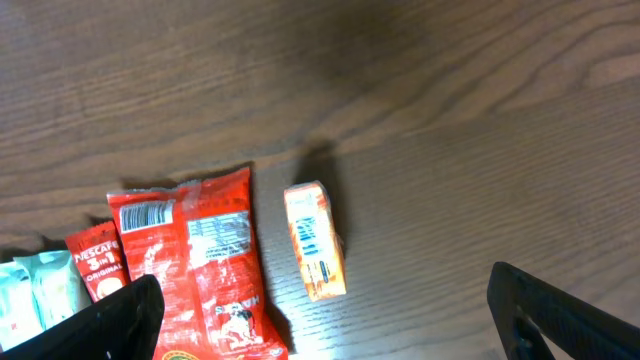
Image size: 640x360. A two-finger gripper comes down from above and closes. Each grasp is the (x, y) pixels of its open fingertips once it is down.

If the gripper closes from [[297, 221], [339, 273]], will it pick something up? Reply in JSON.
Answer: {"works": false, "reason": "too_narrow"}

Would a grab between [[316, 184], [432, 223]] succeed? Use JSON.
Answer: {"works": false, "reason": "finger_hits_object"}

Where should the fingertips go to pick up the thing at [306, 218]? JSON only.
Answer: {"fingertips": [[282, 241], [350, 228]]}

